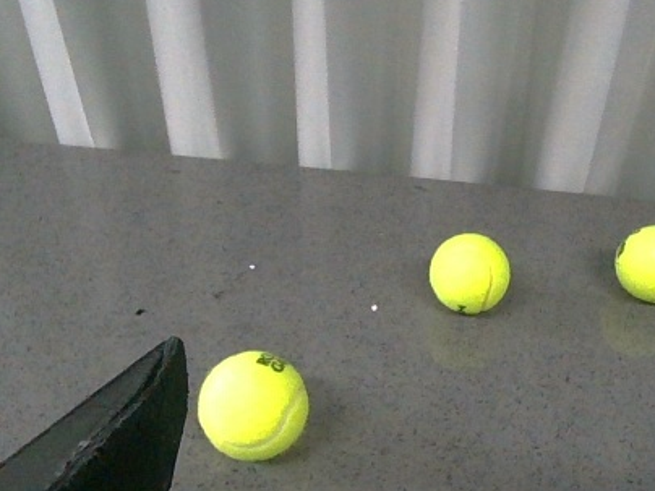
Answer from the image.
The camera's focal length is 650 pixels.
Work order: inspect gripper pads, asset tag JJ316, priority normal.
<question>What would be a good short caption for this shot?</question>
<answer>Tennis balls on a speckled grey surface</answer>
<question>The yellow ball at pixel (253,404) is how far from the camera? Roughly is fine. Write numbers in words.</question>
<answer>three hundred eighty millimetres</answer>
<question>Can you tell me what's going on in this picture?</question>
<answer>Three yellow-green tennis balls rest on a dark grey speckled surface in front of a pale ridged backdrop, with a dark gripper part poking in at the lower left.</answer>
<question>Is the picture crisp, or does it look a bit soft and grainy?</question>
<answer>It looks a bit soft and grainy, though everything is still easy to make out.</answer>
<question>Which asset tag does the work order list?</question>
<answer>The work order lists asset tag JJ316.</answer>
